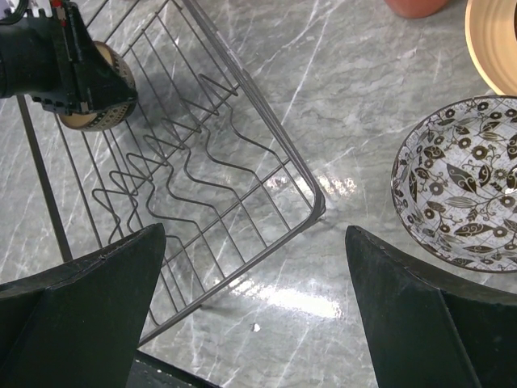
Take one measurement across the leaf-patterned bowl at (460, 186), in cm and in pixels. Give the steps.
True size ≈ 11.1 cm
Edges: (453, 103), (453, 265)
Size in pixels = 265 - 103 = 162 px
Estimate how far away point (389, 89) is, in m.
0.299
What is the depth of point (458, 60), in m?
0.275
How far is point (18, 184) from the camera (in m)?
0.601
